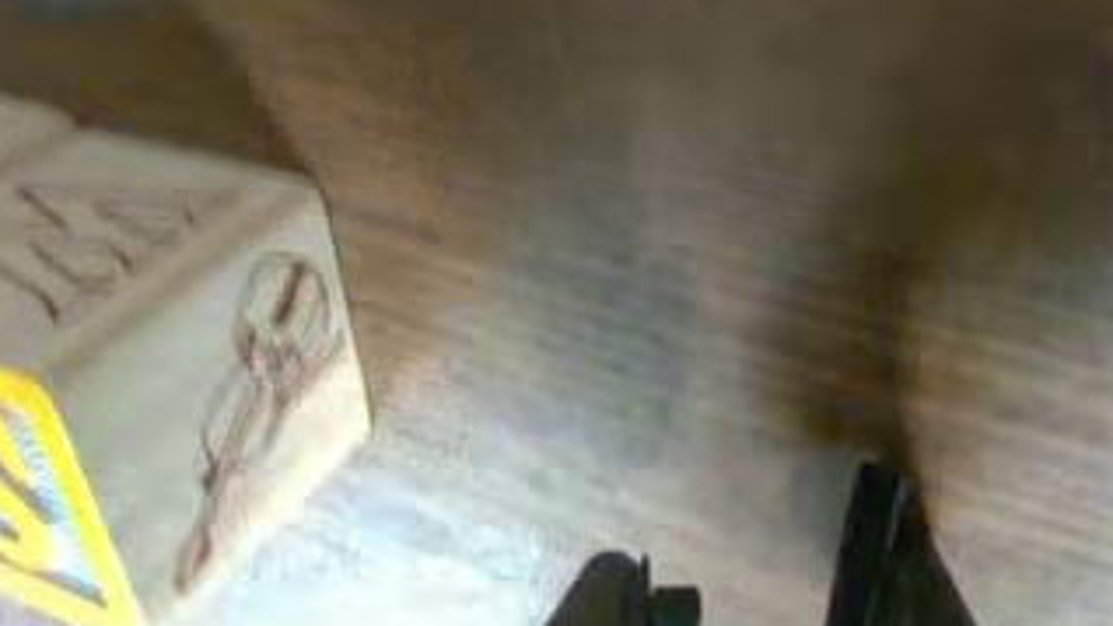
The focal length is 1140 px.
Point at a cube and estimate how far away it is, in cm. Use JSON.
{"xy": [85, 337], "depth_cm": 8.4}
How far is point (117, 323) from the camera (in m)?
0.085
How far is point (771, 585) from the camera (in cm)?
10.5
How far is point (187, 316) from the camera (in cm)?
9.0
